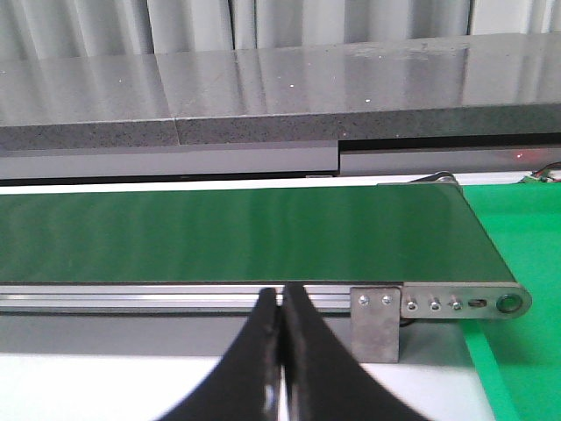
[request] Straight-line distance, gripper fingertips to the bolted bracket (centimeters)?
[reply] 19.6 cm.
